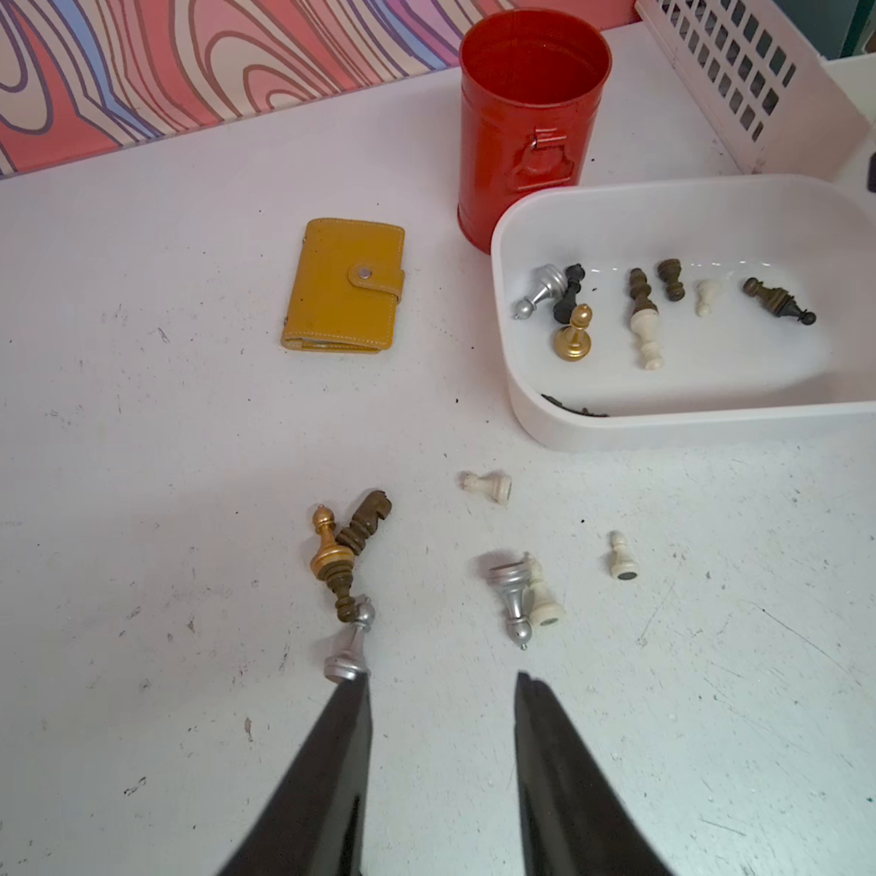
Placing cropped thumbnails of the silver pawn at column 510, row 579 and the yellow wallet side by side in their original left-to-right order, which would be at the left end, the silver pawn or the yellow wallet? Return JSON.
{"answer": "the yellow wallet"}
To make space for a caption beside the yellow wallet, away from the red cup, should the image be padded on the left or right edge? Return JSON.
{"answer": "left"}
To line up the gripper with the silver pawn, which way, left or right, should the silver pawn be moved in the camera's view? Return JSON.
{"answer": "left"}
